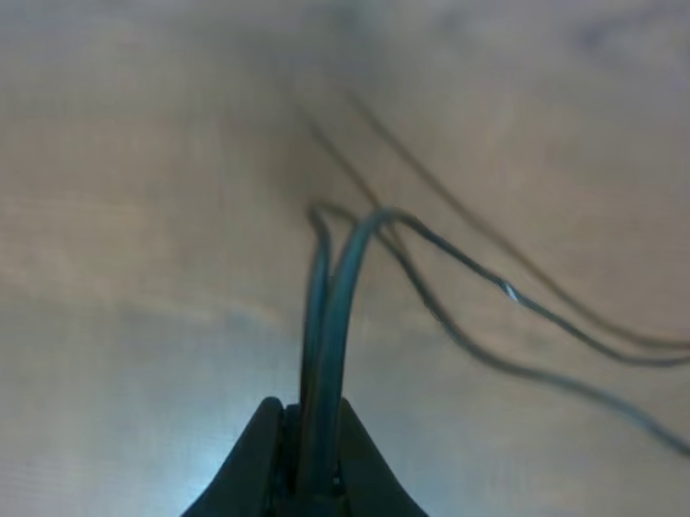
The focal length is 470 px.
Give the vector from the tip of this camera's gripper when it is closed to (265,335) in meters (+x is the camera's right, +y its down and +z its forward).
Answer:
(-0.048, 0.020, 0.232)

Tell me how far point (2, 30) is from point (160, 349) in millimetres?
272

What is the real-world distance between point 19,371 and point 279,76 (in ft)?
0.930

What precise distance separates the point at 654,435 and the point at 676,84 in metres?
0.263

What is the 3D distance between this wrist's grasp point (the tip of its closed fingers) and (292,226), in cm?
25.0

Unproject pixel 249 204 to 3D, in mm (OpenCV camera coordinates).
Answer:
(-70, -39, 335)

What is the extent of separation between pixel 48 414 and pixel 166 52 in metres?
0.276

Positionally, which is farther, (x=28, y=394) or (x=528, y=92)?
(x=528, y=92)

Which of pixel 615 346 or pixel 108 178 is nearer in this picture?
pixel 108 178

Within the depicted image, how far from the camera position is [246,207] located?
33.5cm

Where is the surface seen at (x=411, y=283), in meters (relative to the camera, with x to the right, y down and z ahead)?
(0.047, 0.018, 0.340)

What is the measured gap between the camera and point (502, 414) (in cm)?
33.6

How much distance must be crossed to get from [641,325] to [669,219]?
0.083m

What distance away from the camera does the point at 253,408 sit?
0.320m

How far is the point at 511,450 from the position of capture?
334 mm

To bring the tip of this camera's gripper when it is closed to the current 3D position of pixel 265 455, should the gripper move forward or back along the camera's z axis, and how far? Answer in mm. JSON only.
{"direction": "back", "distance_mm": 25}

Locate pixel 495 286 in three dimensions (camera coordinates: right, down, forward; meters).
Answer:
(0.107, 0.020, 0.346)

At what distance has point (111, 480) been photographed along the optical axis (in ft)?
1.002

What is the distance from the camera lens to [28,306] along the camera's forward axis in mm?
312

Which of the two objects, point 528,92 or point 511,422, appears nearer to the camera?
point 511,422

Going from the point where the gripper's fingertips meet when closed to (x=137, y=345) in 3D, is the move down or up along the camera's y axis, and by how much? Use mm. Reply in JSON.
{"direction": "down", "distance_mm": 27}

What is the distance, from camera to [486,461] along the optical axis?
1.089 ft

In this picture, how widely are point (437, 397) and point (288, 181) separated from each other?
187 millimetres

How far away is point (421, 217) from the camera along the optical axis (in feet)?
1.137

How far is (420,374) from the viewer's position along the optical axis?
0.334 m
